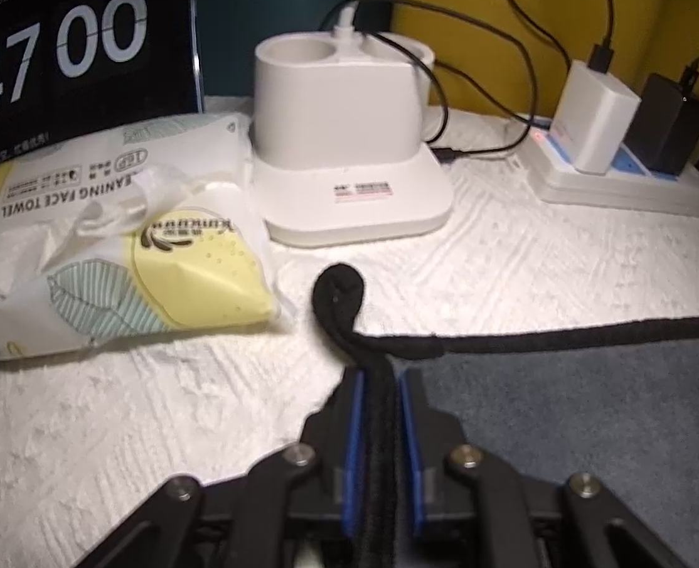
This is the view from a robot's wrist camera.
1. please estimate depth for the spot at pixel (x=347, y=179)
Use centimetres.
around 19.0 centimetres
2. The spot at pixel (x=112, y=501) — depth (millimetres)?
around 96 millimetres
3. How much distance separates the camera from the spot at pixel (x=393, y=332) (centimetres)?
around 14.5 centimetres
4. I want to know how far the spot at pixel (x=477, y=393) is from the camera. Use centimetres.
around 12.5 centimetres
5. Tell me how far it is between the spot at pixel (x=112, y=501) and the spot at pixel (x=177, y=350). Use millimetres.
around 62 millimetres
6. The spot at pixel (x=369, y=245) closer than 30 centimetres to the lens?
yes
